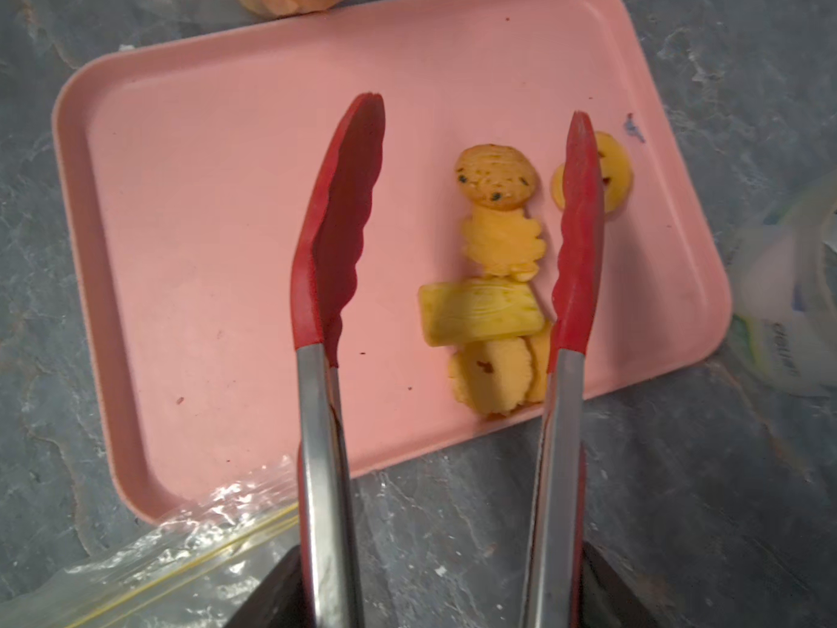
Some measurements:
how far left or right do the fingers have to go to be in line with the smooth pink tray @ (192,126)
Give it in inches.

5.3 in to the left

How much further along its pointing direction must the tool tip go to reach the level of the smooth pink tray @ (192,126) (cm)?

roughly 17.4 cm

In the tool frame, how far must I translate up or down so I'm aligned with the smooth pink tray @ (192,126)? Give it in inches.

3.4 in up

